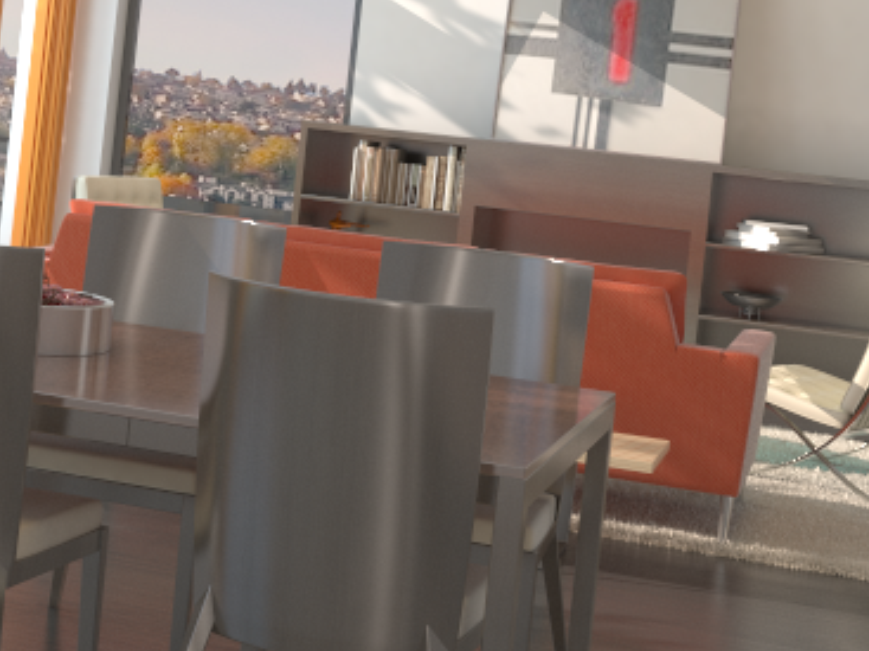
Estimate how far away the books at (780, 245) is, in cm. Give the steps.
Edge pixels: (724, 241), (825, 247)
Physical size ≈ 51.1 cm
Apparent size = √((825 - 724)² + (247 - 241)²) = 101 px
Focal length ≈ 2100 px
Depth = focal length · physical size / apparent size = 2100 · 51.1 / 101 = 1062.5 cm
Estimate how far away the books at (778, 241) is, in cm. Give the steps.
Edge pixels: (721, 238), (824, 245)
Physical size ≈ 52.1 cm
Apparent size = √((824 - 721)² + (245 - 238)²) = 103 px
Depth = focal length · physical size / apparent size = 2100 · 52.1 / 103 = 1062.2 cm
